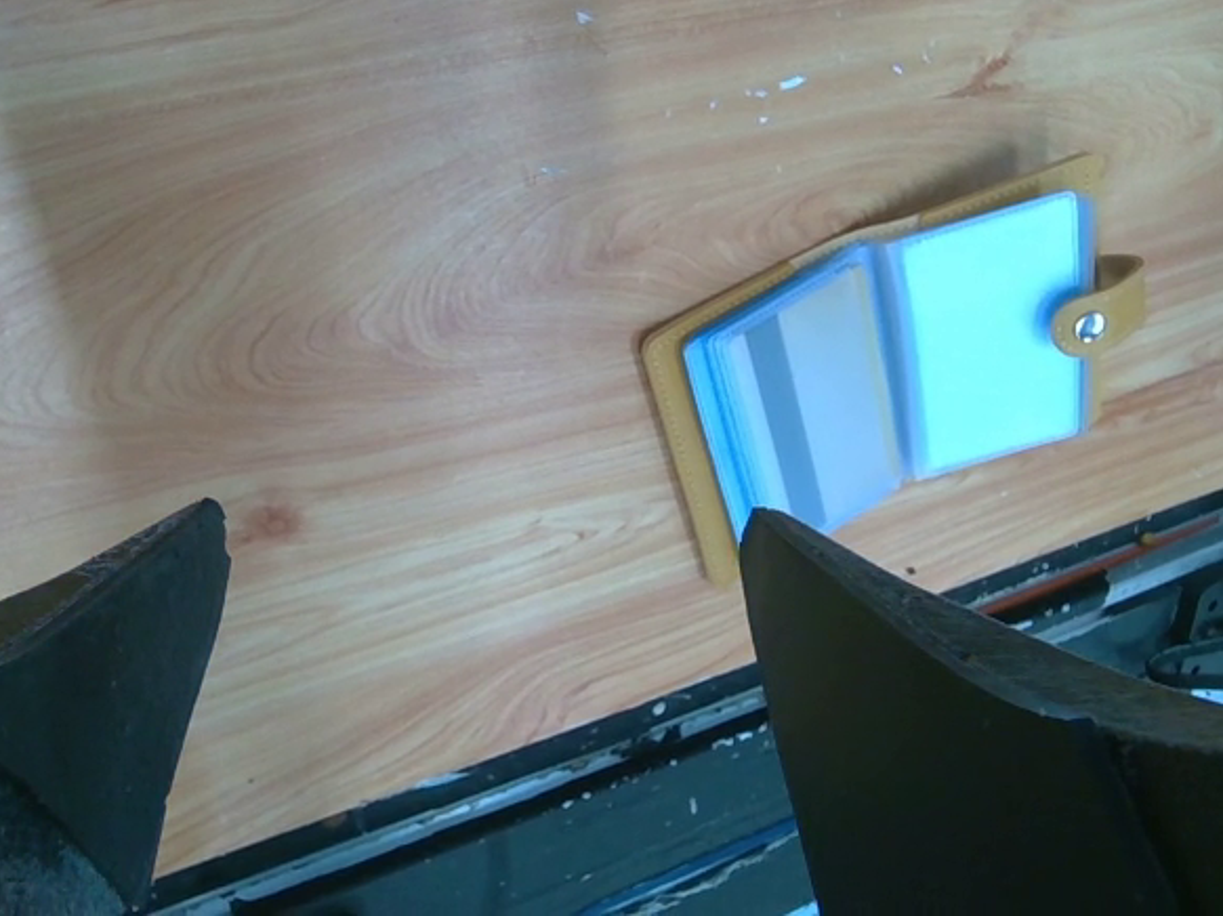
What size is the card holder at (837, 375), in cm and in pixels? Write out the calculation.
Physical size ≈ 16.5 cm
Opposite edges: (670, 457), (1138, 258)
Size in the image = √((1138 - 670)² + (457 - 258)²) = 509 px
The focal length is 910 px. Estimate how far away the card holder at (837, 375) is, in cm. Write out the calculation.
Distance = focal length · physical size / size in the image = 910 · 16.5 / 509 = 29.5 cm
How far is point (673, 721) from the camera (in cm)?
35.4
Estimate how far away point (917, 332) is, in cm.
29.5
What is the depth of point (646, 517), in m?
0.305
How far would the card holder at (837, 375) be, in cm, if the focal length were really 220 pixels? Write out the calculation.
Distance = focal length · physical size / size in the image = 220 · 16.5 / 509 = 7.1 cm
